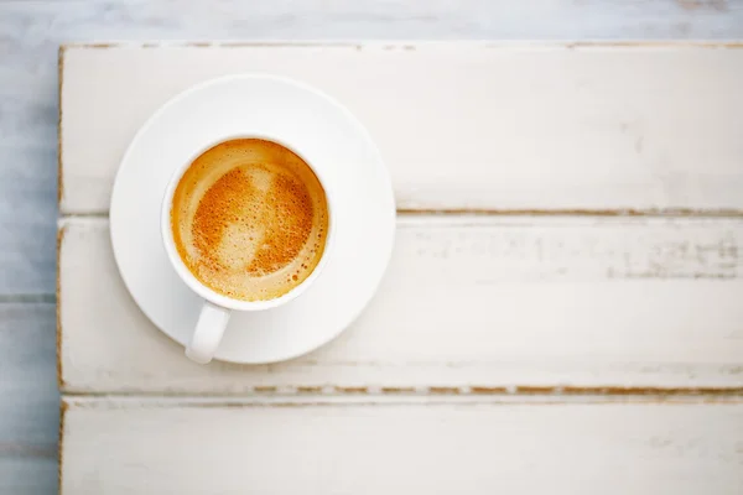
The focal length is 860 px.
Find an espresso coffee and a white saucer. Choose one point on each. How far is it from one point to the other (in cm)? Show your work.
Espresso coffee: pixel (249, 219), depth ≈ 40.6 cm
White saucer: pixel (318, 147), depth ≈ 40.6 cm
Difference in the image plane ≈ 4.7 cm
Depth difference = 40.6 - 40.6 = 0.0 cm
Total distance = √(difference in the image plane² + depth difference²) = √(4.7² + 0.0²) = 4.7 cm
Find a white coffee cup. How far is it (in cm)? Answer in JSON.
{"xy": [214, 300], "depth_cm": 36.8}
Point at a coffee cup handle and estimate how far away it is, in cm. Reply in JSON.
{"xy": [207, 333], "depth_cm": 36.4}
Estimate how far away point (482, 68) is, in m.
0.422
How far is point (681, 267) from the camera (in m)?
0.431
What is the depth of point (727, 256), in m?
0.431
